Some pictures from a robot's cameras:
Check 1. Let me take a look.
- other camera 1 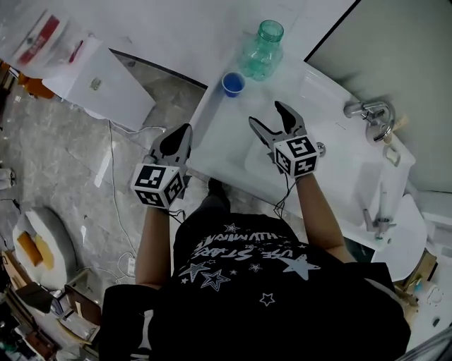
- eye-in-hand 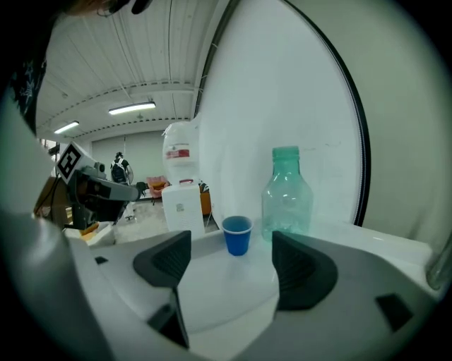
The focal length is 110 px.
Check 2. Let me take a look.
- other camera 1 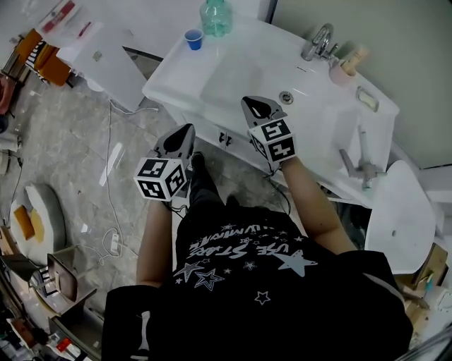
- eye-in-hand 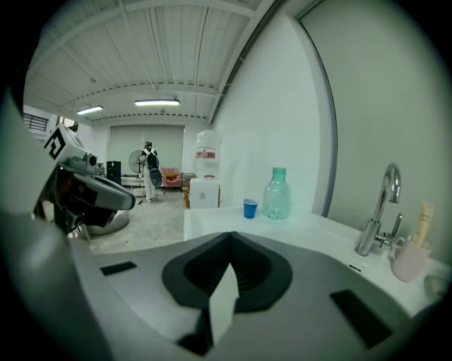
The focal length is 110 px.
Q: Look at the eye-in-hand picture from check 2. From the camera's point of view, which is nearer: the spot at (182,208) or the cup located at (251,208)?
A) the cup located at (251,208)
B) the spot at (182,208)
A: A)
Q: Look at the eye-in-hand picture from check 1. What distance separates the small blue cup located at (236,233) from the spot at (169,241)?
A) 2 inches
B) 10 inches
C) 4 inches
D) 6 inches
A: D)
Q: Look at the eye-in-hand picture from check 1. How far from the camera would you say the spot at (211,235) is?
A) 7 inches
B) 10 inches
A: B)
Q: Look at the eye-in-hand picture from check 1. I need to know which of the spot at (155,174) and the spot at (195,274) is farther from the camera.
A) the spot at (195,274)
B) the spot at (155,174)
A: B)
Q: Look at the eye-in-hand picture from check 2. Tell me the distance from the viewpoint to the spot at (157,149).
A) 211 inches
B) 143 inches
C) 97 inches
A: B)
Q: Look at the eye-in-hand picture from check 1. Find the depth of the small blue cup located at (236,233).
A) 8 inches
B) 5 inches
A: A)
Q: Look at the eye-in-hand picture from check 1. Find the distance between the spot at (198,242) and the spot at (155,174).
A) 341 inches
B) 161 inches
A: B)
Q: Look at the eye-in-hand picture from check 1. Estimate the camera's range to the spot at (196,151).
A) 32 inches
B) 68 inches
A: A)
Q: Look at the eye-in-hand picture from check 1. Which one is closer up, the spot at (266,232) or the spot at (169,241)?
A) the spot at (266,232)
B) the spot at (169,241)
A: B)
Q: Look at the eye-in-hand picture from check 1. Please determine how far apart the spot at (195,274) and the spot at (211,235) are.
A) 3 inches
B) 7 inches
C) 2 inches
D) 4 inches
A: D)
